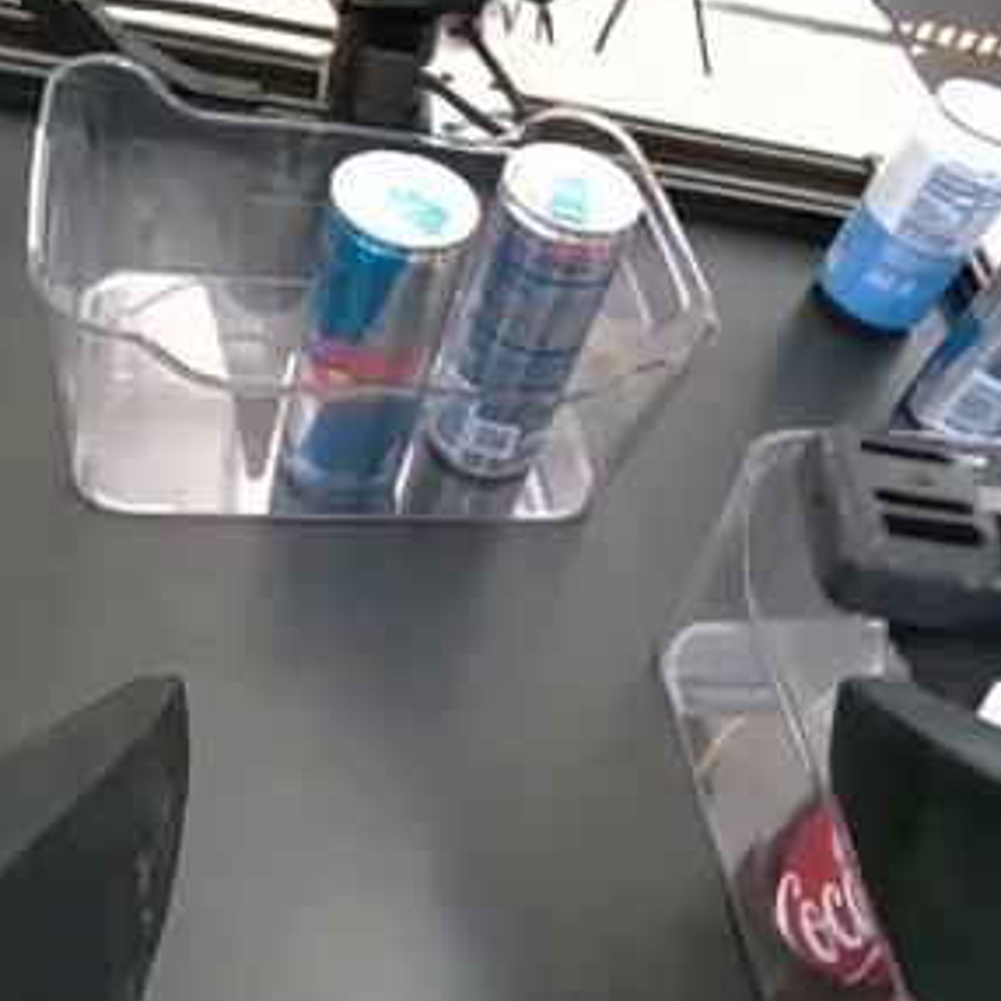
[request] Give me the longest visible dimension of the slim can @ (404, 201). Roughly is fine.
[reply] around 0.14 meters
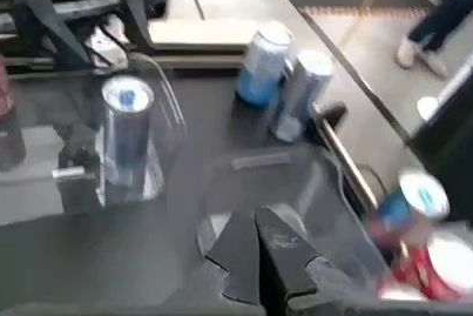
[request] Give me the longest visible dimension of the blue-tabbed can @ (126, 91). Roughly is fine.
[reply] around 0.13 meters
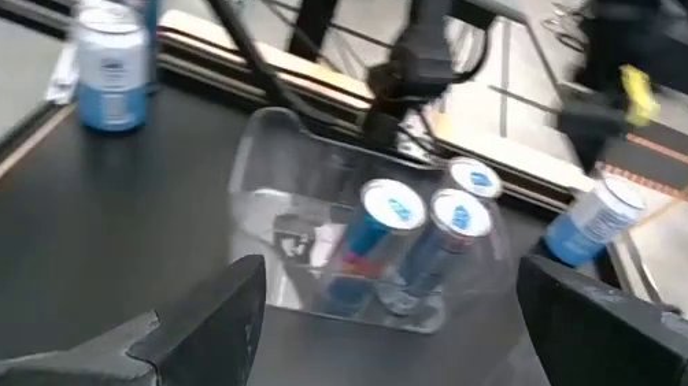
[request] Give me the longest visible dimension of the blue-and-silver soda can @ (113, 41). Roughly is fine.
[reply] around 0.13 meters
